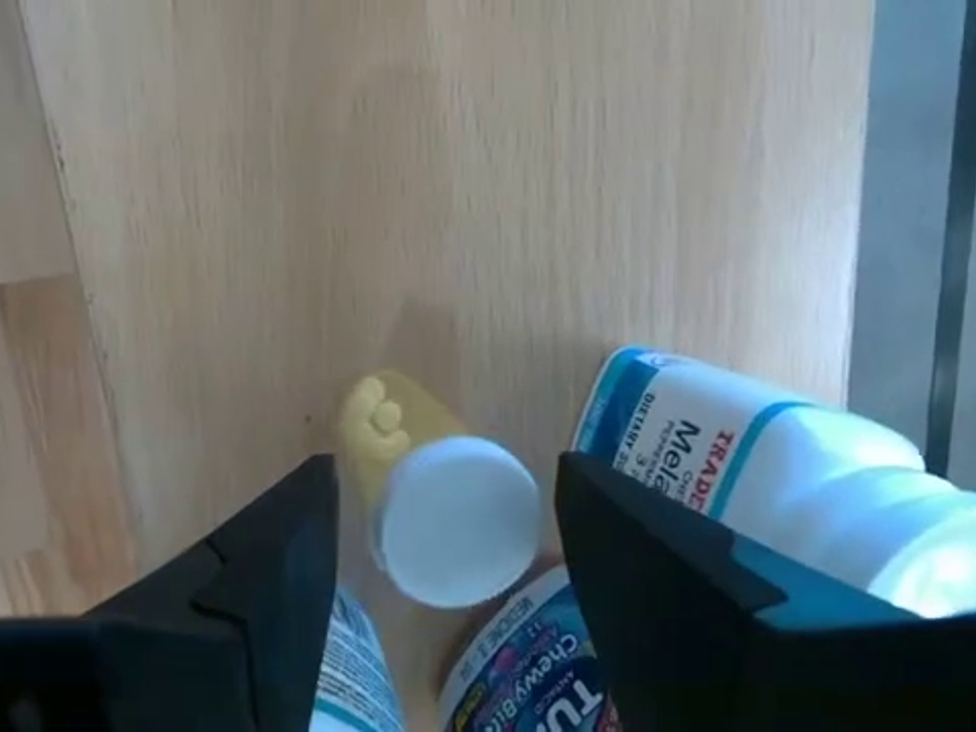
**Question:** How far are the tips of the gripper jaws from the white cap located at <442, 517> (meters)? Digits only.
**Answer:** 0.012

